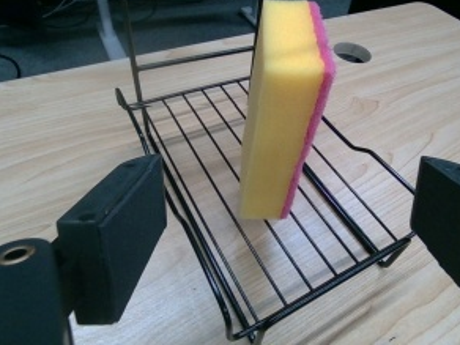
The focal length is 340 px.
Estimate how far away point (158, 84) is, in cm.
35.0
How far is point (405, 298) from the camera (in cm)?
22.9
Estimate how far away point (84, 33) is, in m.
1.589
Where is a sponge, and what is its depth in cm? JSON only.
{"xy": [293, 63], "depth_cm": 14.5}
